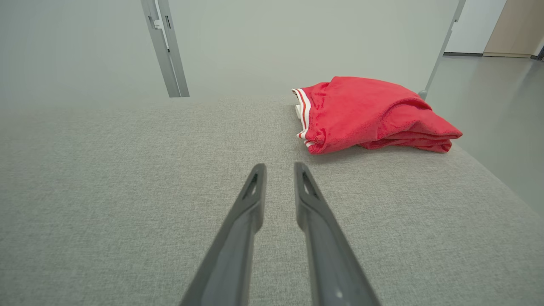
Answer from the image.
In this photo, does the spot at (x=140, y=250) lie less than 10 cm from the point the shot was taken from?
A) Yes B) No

B

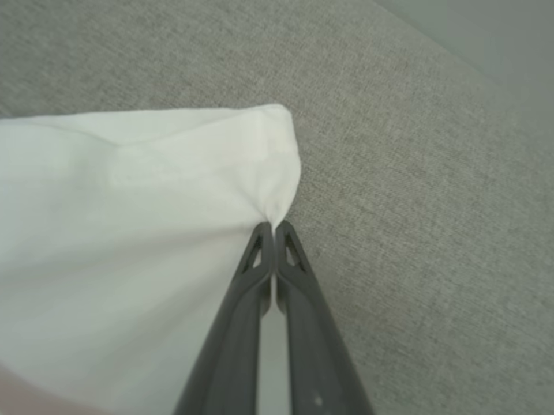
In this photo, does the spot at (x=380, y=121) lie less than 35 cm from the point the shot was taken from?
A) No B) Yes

B

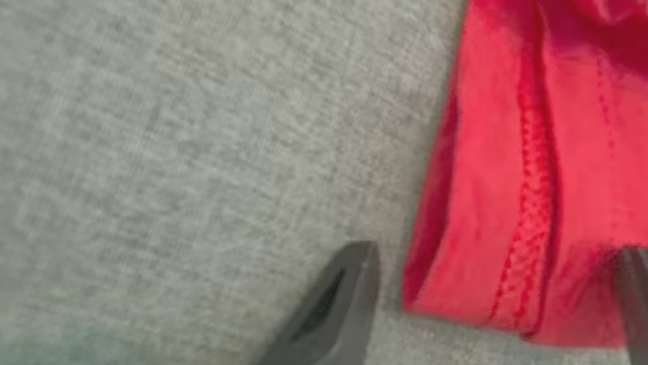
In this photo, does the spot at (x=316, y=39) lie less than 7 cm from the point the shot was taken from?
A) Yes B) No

B

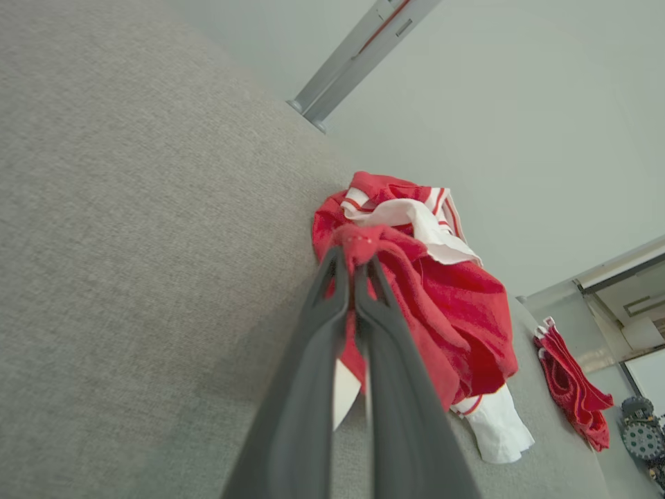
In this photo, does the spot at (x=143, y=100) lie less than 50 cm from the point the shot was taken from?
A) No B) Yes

B

